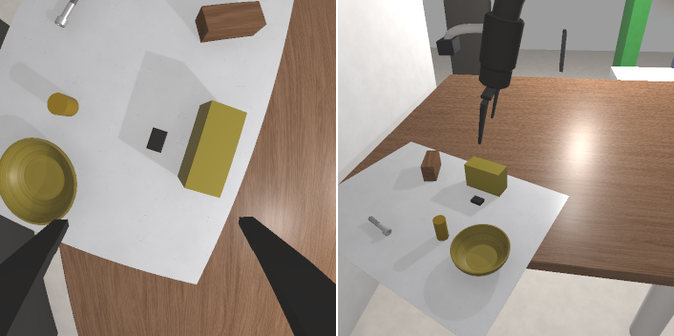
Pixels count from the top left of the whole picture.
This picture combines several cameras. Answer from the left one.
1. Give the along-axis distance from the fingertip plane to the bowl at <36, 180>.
20.2 cm in the pointing direction.
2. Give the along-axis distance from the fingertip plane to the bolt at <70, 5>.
24.6 cm in the pointing direction.
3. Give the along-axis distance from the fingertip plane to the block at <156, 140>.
21.1 cm in the pointing direction.
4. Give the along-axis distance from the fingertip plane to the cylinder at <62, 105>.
17.6 cm in the pointing direction.
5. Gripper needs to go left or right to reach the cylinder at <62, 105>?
Left for the cylinder at <62, 105>.
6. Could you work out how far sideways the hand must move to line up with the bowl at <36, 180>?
That's 17.0 cm left.
